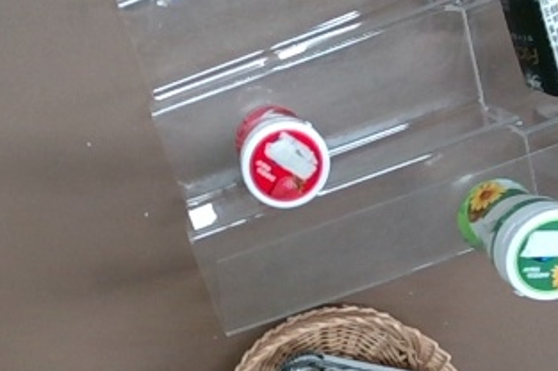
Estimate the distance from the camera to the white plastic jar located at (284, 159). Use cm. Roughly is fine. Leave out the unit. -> 41
